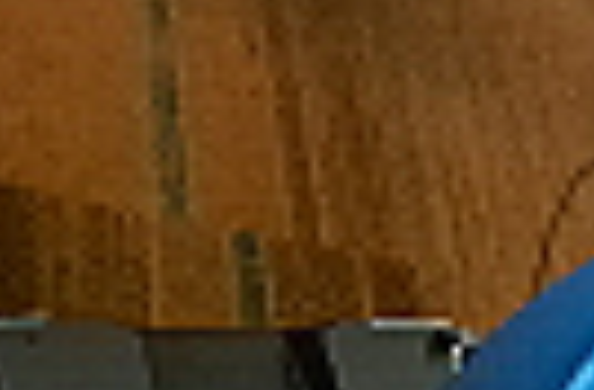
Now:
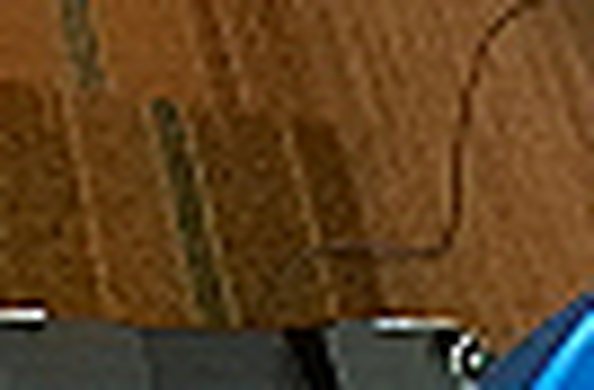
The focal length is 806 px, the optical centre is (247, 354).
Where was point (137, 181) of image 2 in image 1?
[209, 312]
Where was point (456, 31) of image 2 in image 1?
[541, 176]
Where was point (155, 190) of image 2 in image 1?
[227, 322]
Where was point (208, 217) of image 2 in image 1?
hidden
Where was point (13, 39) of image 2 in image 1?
[107, 163]
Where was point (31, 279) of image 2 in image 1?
out of view
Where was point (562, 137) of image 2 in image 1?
out of view
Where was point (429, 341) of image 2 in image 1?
on the gripper
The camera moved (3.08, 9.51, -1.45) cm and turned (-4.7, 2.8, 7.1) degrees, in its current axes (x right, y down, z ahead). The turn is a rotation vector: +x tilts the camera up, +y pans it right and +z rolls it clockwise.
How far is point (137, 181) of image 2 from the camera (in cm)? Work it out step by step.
Match in image 1: (209, 312)
Lens distortion: small
With the camera's turn undone = (209, 312) rotated by (4.7, -2.8, -7.1) degrees = (160, 253)
Shift in y = 253 − 181 = 72 px
Pixels from centre = 253 − 354 = -101 px
Depth = (focal length × move down − pixels from centre × move ahead) / shift = (806 × 9.51 − (-101) × (-1.45)) / 72 = (7665.06 − 146.45) / 72 = 7518.61 / 72 = 104.4 cm
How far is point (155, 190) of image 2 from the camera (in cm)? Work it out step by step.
Match in image 1: (227, 322)
Lens distortion: small
With the camera's turn undone = (227, 322) rotated by (4.7, -2.8, -7.1) degrees = (179, 261)
Shift in y = 261 − 190 = 71 px
Pixels from centre = 261 − 354 = -93 px
Depth = (focal length × move down − pixels from centre × move ahead) / shift = (806 × 9.51 − (-93) × (-1.45)) / 71 = (7665.06 − 134.85) / 71 = 7530.21 / 71 = 106.1 cm
